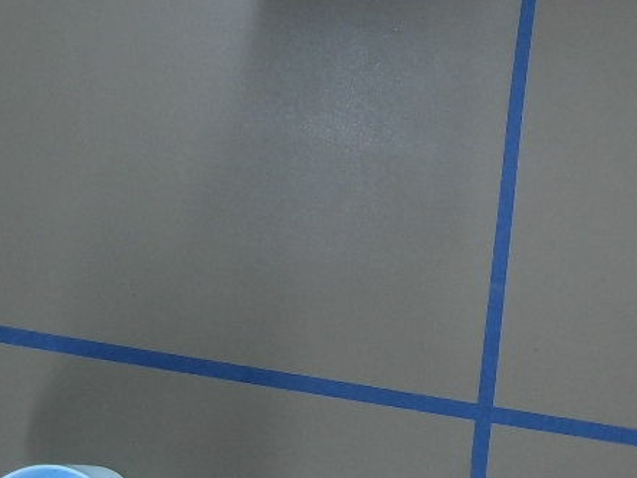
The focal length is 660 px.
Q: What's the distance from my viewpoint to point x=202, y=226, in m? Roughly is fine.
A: 0.43m.
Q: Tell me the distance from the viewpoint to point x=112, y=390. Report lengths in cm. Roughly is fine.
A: 40cm.
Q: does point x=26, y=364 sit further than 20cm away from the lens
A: Yes.
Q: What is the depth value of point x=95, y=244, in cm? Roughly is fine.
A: 42cm.
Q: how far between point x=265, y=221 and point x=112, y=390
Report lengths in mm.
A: 141mm.
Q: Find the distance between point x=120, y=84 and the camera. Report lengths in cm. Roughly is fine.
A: 44cm.
